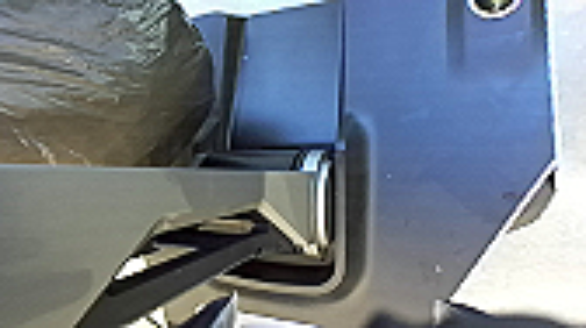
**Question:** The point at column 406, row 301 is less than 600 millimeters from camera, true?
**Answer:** Yes.

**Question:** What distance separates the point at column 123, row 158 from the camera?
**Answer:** 285 millimeters.

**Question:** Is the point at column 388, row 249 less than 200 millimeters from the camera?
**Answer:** No.

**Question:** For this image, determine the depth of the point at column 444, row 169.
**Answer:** 358 millimeters.

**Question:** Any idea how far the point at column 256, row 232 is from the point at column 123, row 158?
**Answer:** 138 millimeters.

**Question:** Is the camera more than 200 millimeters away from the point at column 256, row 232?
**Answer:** Yes.

